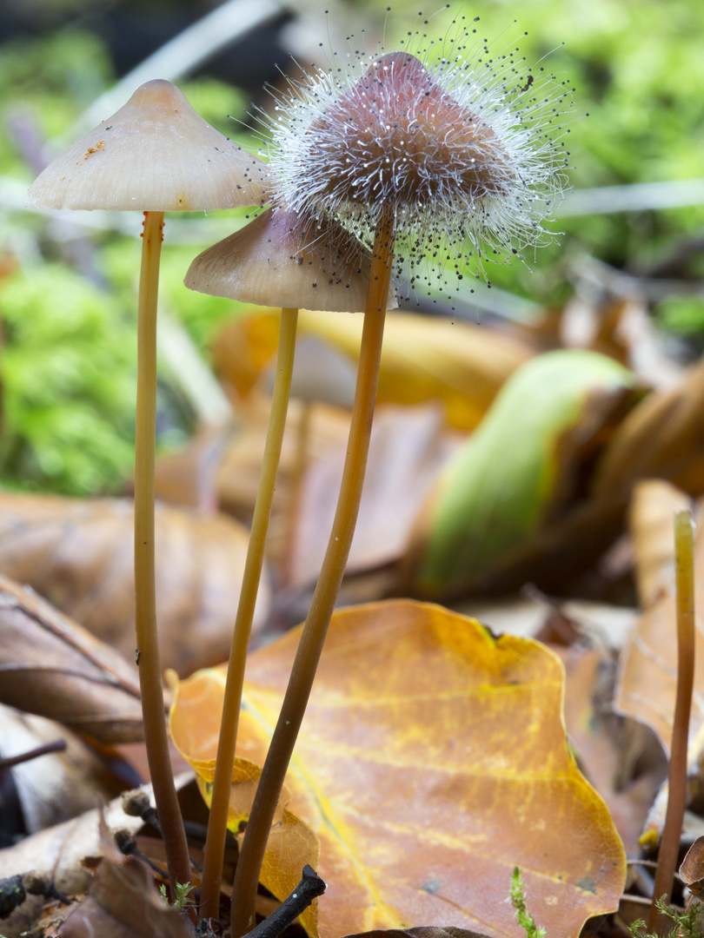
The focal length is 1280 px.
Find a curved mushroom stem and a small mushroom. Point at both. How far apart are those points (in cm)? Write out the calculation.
Curved mushroom stem: pixel (143, 554), depth ≈ 13.3 cm
Small mushroom: pixel (150, 181), depth ≈ 12.2 cm
Offset across the image ≈ 3.6 cm
Depth offset = 13.3 - 12.2 = 1.1 cm
Total distance = √(offset across the image² + depth offset²) = √(3.6² + 1.1²) = 3.8 cm
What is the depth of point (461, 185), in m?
0.130
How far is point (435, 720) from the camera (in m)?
0.159
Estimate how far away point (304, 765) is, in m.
0.157
